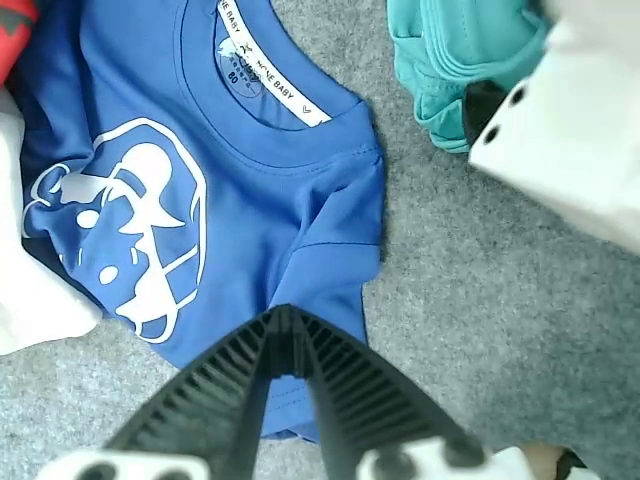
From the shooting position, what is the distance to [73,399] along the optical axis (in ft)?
0.949

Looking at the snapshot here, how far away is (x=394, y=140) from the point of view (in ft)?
0.774

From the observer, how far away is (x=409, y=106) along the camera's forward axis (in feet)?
0.766

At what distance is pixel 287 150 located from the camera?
0.244 meters

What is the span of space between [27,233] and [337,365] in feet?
0.685

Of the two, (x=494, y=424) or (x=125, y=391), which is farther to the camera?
(x=125, y=391)

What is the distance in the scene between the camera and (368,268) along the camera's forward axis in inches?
8.79

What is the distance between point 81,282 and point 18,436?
137 mm

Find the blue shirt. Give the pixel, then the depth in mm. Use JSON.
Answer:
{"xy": [201, 170], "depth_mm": 234}

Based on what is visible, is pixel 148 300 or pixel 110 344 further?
pixel 110 344

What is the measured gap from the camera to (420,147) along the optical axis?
0.234m

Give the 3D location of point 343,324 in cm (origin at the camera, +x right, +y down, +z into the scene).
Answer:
(1.4, 4.5, 24.1)

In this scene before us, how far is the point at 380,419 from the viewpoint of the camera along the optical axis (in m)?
0.087

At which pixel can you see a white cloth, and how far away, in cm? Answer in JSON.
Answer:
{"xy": [30, 290], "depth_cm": 24.9}

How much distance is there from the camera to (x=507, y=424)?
0.765 ft

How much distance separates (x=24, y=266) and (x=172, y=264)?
78mm

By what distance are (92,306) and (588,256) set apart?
0.270 metres

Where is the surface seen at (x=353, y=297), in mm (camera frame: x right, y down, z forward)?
(19, 30, 241)
